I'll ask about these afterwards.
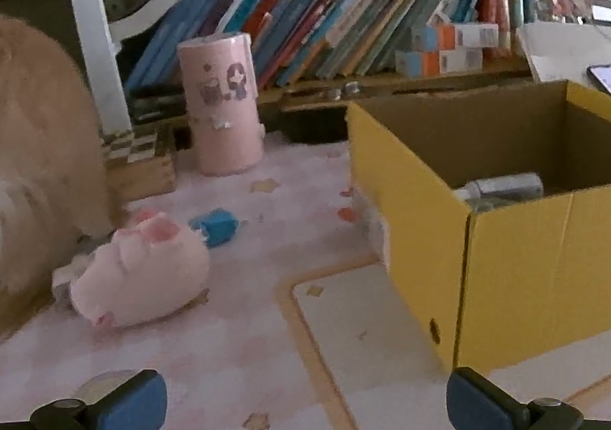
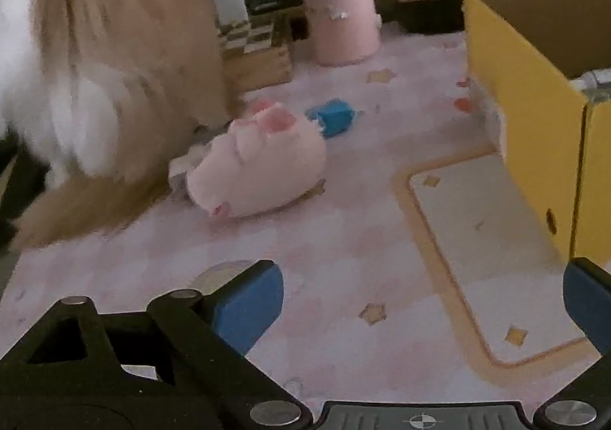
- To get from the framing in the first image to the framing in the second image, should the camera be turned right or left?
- left
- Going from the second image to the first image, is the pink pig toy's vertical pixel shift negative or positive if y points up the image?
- negative
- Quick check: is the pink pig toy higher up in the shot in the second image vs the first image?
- yes
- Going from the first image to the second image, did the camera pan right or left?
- left
